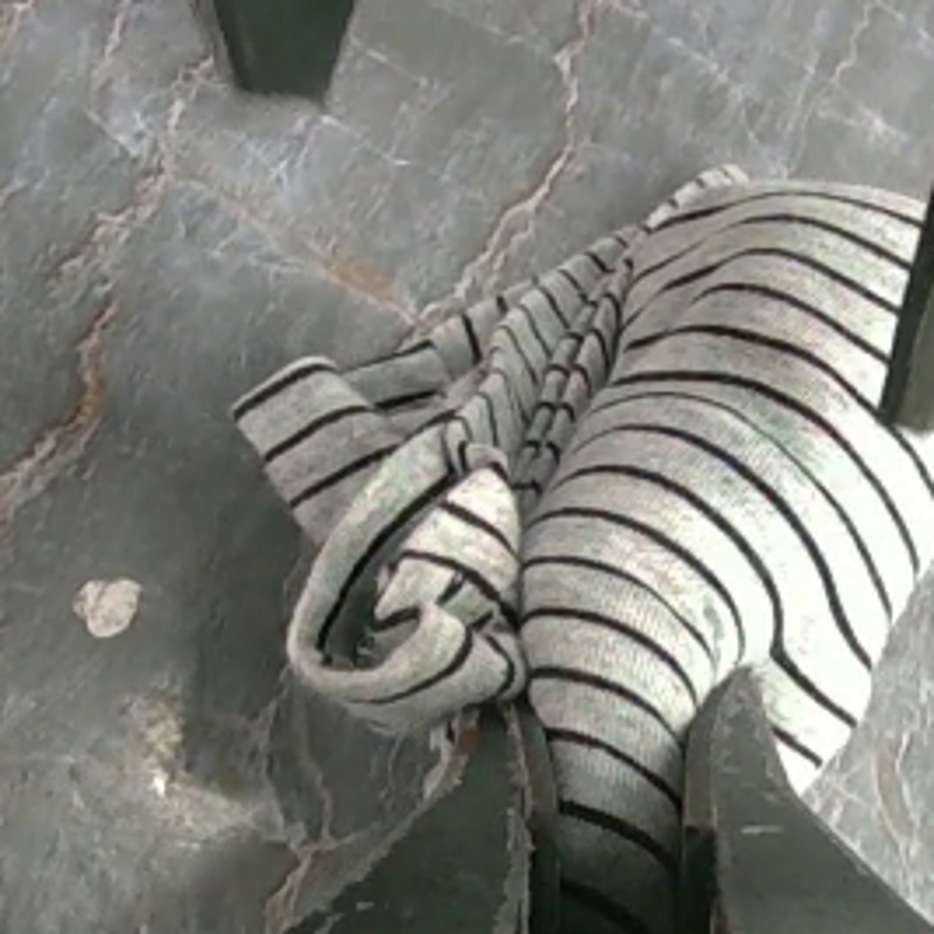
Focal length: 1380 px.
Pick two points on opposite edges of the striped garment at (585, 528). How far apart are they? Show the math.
True span ≈ 7.4 cm
Endpoints: (296, 363), (868, 689)
Span in the image = √((868 − 296)² + (689 − 363)²) = 658 px
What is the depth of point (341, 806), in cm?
16.3
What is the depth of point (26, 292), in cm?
16.1
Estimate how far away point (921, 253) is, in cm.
10.8
